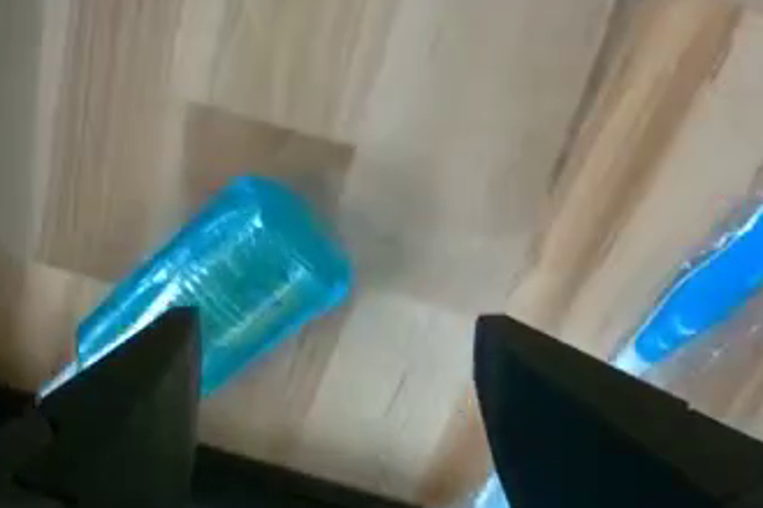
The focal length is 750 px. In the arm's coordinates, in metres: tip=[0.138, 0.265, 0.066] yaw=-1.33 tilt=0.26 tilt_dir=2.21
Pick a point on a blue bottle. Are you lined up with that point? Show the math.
Blue bottle: at (251, 265)
Going straight down, the gripper lands at: (383, 187)
Gap right in the picture ≈ -0.023 m
Gap up in the picture ≈ -0.010 m
Picture right, in the arm's axes = (cos(yaw), sin(yaw)) = (cos(-1.33), sin(-1.33)) = (0.238, -0.971)
Picture up, in the arm's axes = (-sin(yaw), cos(yaw)) = (0.971, 0.238)
Move = gap right * picture right + gap up * picture up = -0.023 * (0.238, -0.971) + (-0.010) * (0.971, 0.238) = (-0.015, 0.020) m
Goal = tip + move = (0.138, 0.265) + (-0.015, 0.020) = (0.123, 0.285) m
Length of the move = sqrt((-0.015)^2 + 0.020^2) = 0.025 m
Lined up (within 0.02 m)? 0.025 >= 0.02, so no
